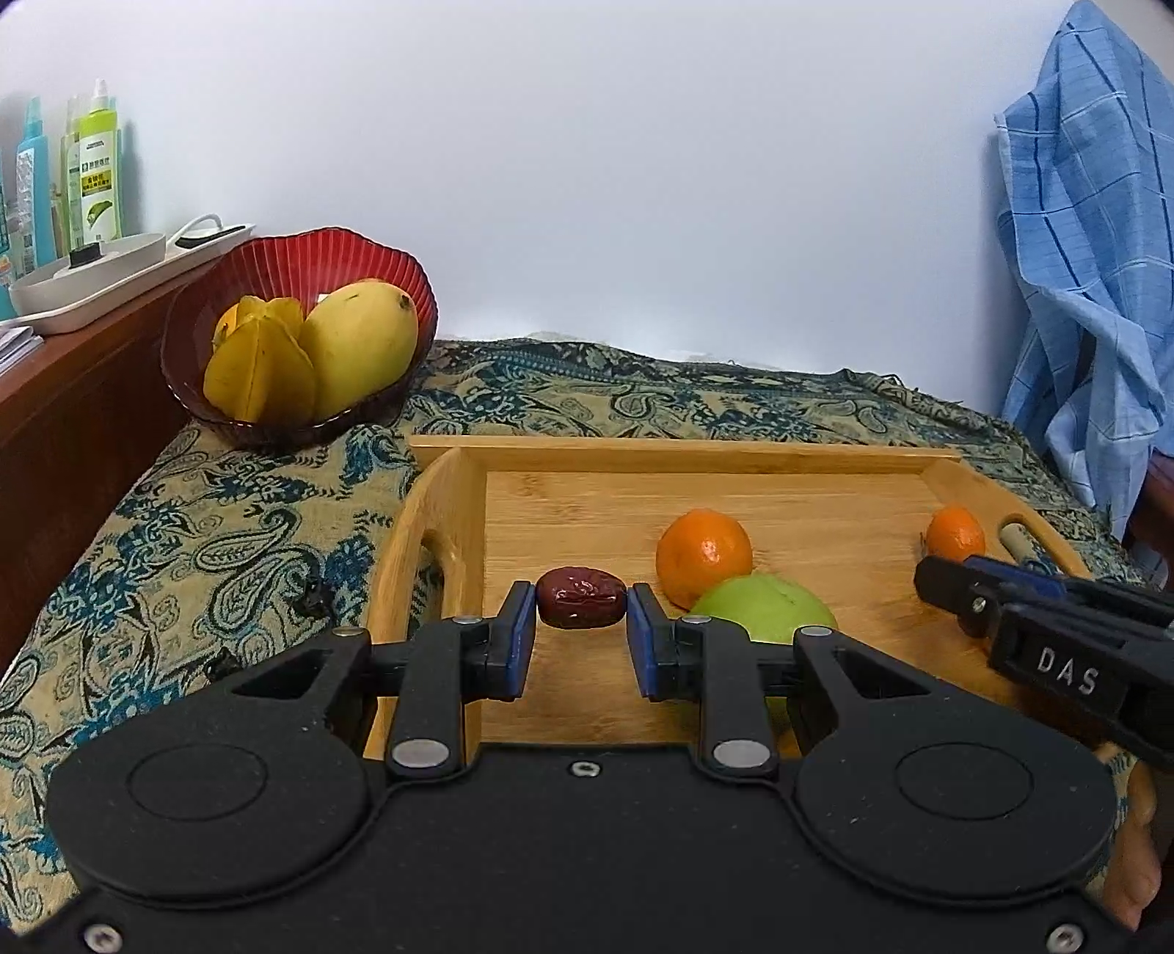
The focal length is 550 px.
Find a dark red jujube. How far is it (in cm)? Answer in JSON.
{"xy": [581, 607], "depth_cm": 15.1}
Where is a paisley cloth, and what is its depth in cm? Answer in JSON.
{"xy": [183, 557], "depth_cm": 24.0}
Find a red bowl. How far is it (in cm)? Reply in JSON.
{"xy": [323, 252], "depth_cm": 42.4}
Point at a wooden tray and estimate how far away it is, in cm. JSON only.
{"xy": [661, 448], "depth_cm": 31.3}
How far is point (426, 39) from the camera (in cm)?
41.9
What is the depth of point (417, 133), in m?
0.475
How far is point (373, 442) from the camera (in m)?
0.312
